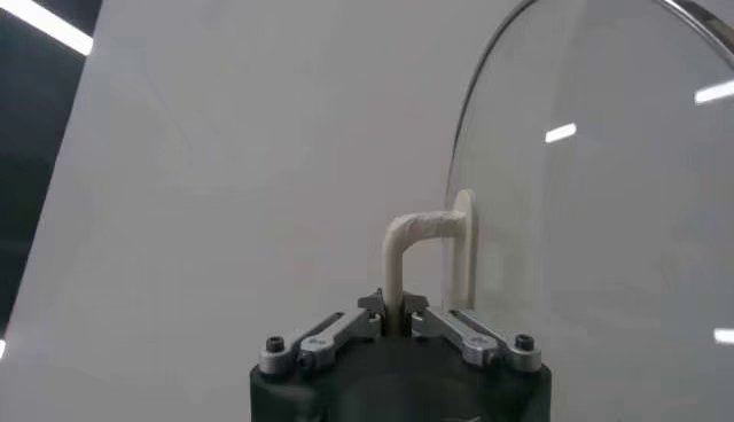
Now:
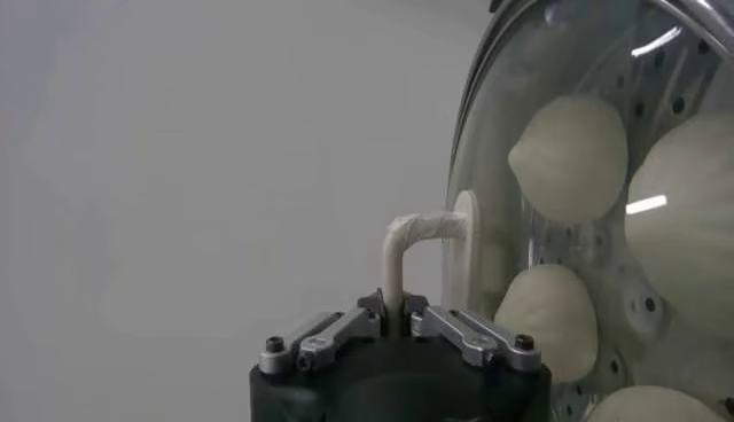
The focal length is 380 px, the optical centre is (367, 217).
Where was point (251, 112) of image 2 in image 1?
out of view
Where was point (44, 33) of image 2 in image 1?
out of view
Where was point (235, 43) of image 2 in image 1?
out of view
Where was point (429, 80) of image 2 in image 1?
out of view
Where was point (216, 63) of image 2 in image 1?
out of view
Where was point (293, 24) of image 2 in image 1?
out of view
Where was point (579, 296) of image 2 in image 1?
moved
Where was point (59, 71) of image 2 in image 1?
out of view
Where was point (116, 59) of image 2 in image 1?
out of view
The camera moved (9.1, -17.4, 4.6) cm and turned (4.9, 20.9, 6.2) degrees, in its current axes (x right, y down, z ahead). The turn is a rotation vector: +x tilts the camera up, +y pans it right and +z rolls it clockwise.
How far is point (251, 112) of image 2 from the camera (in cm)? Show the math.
In image 1: out of view, so can't triangulate
Depth by eye ~ 62.8 cm
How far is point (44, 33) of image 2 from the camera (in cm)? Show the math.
In image 1: out of view, so can't triangulate
Depth by eye ~ 60.6 cm
